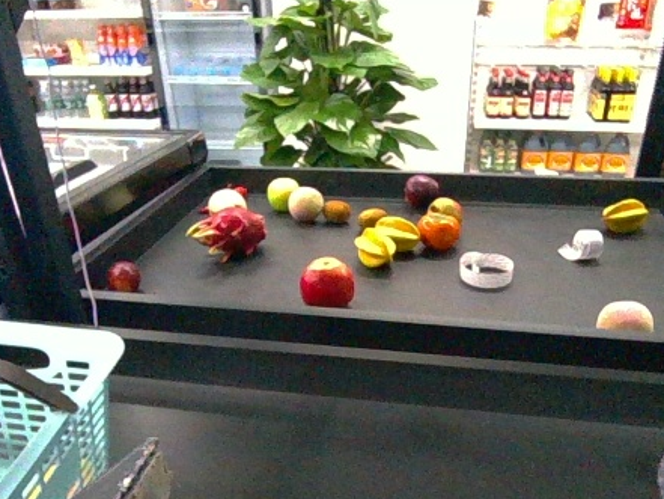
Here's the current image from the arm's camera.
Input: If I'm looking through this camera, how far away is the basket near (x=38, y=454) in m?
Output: Its depth is about 0.459m.
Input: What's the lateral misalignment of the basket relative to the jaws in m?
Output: Close to 0.250m left.
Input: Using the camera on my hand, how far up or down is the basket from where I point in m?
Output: Target offset 0.250m down.
